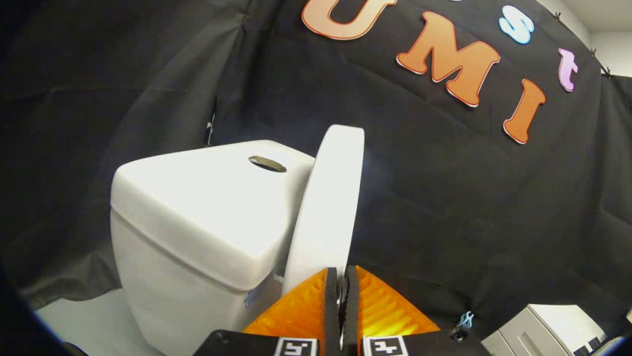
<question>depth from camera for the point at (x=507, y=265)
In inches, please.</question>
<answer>Its depth is about 38.6in.</answer>
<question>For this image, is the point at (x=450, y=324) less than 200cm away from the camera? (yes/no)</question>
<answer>Yes.</answer>
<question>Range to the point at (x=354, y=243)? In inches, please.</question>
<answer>Maybe 42.1in.</answer>
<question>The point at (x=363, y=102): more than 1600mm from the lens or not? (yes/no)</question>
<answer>No.</answer>
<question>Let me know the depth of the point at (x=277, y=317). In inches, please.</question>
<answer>Looks like 3.8in.</answer>
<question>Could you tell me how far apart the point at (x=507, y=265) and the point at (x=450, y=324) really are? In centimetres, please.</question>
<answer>I'd say 54.6cm.</answer>
